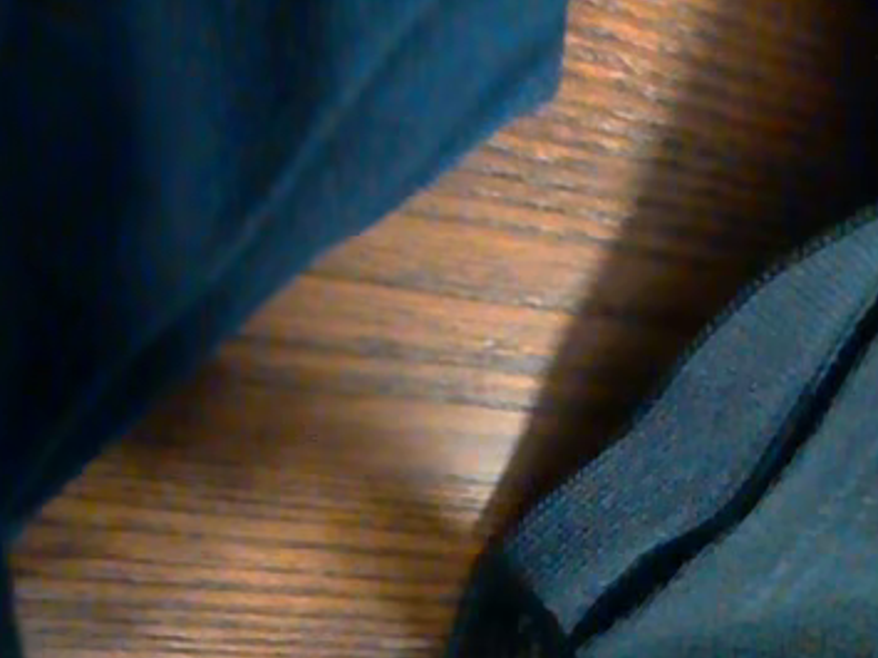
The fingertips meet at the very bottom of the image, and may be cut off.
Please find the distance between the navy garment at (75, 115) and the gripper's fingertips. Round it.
7 centimeters
